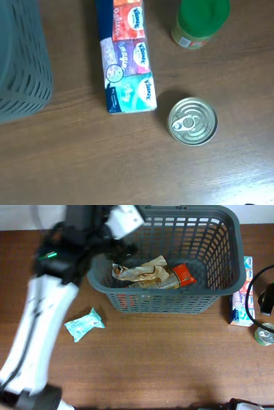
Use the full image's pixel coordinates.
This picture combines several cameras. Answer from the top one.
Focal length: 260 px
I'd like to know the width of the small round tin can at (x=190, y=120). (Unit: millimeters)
75 mm
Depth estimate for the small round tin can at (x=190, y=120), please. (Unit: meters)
0.395 m
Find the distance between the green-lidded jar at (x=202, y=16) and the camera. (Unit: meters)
0.347 m
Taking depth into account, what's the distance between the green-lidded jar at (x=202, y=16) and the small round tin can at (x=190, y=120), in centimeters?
15.0 cm
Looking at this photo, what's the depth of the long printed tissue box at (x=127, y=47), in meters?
0.378 m
